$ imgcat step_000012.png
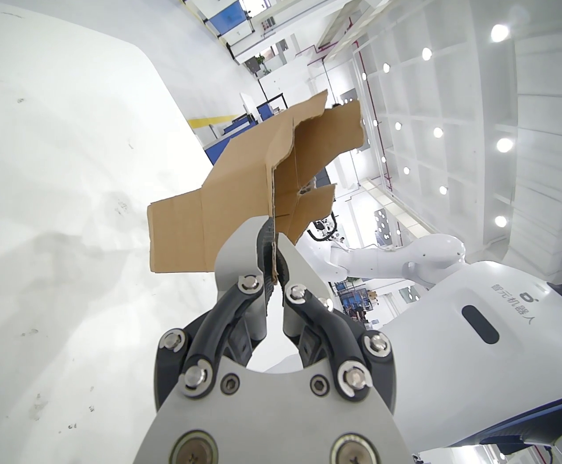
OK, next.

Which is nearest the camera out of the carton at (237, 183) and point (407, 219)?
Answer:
carton at (237, 183)
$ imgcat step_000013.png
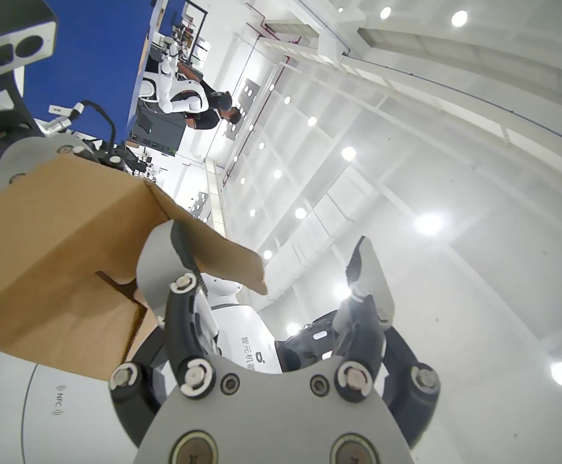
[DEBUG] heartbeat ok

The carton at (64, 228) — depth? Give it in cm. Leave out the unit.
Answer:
8.5
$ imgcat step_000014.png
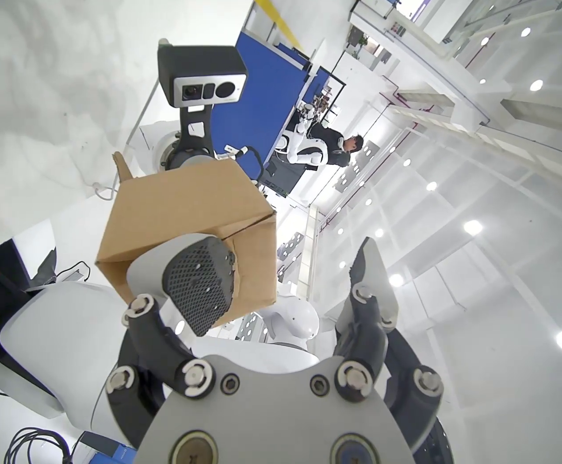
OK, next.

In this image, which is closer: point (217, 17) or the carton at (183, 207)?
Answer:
carton at (183, 207)
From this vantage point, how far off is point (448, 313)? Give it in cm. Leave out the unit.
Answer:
360.3
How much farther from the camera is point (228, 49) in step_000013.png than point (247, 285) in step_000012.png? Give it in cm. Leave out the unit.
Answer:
664.7
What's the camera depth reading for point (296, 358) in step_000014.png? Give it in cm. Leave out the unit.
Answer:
42.9
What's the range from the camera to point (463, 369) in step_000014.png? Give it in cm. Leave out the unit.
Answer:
281.7
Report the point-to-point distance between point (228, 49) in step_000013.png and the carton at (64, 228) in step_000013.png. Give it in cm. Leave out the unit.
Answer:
909.8
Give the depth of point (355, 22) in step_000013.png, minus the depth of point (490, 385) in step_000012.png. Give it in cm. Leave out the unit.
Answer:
461.0
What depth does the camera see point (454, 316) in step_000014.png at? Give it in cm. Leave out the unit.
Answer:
345.0
